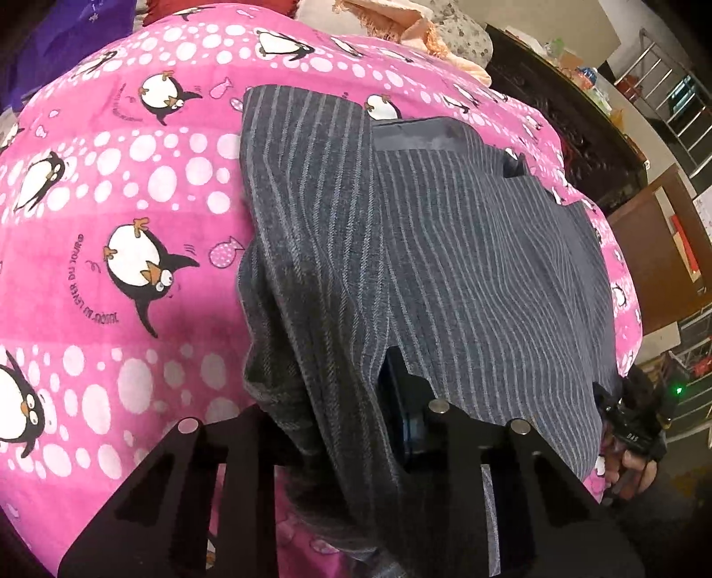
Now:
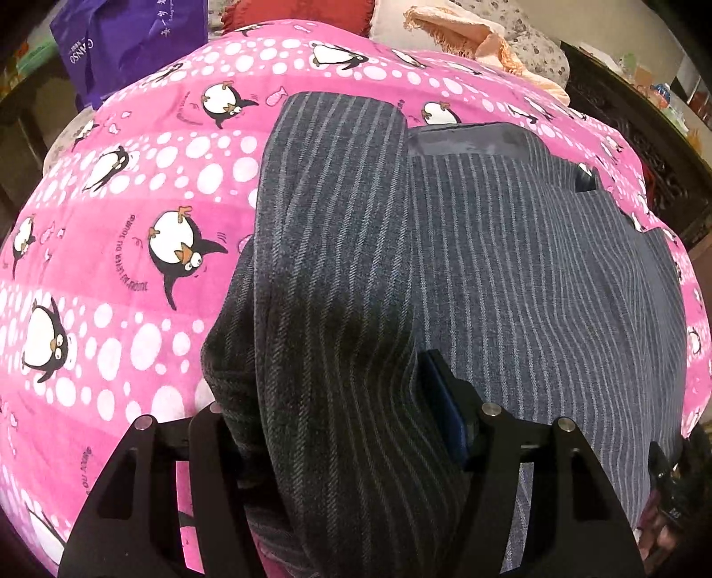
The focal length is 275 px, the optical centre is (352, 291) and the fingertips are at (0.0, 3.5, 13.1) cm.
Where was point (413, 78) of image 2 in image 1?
[358, 71]
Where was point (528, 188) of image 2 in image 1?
[470, 179]
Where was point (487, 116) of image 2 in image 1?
[426, 109]
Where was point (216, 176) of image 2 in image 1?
[169, 180]
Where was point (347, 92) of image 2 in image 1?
[296, 84]
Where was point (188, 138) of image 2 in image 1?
[130, 138]
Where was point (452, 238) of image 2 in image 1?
[409, 229]
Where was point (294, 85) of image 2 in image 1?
[241, 76]
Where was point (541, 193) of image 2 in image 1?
[480, 183]
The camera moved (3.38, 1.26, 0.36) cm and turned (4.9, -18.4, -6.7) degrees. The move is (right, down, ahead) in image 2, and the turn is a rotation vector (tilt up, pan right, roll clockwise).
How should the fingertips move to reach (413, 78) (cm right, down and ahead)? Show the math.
Same point in image 1: (358, 71)
Lens distortion: too large to triangulate
Depth by eye ≈ 18.3 cm
Right of the camera ≈ 5.4 cm
Down from the camera ≈ -18.7 cm
Offset = (right, down, depth) - fingertips = (5.4, -18.7, 18.3) - (0.0, 3.5, 13.1) = (5.4, -22.2, 5.2) cm
Would the fingertips close on that exact spot? no
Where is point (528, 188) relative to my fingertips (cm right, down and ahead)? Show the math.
Same point in image 1: (470, 179)
Lens distortion: too large to triangulate
Depth by eye ≈ 14.9 cm
Right of the camera ≈ 12.0 cm
Down from the camera ≈ -7.0 cm
Offset = (right, down, depth) - fingertips = (12.0, -7.0, 14.9) - (0.0, 3.5, 13.1) = (12.0, -10.5, 1.8) cm
Would the fingertips close on that exact spot? no
